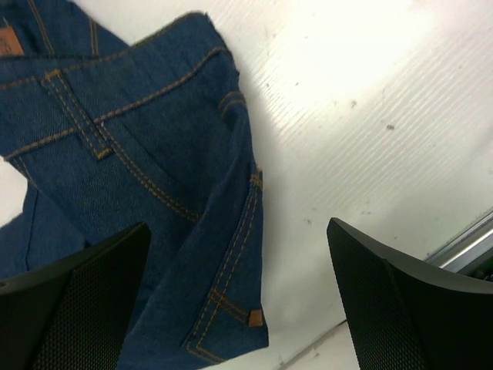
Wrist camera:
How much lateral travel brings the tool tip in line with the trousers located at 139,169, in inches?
Left by 2.6 inches
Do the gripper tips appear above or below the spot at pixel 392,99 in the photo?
Below
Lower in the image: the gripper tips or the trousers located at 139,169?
The gripper tips
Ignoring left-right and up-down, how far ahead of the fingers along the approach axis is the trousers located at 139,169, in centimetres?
5.5 centimetres
